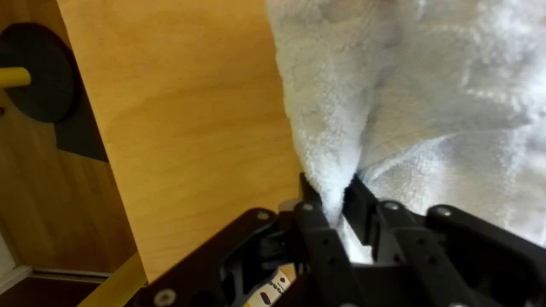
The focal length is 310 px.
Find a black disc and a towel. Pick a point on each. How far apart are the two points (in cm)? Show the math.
Black disc: pixel (44, 99), depth ~ 134.8 cm
Towel: pixel (414, 73), depth ~ 14.8 cm
Offset in the image plane ~ 107.0 cm
Depth offset = 134.8 - 14.8 = 120.0 cm
Total distance = sqrt(offset in the image plane**2 + depth offset**2) = sqrt(107.0**2 + 120.0**2) = 160.8 cm
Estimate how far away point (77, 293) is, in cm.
175.7
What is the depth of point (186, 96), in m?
0.20
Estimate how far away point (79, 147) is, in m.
1.49
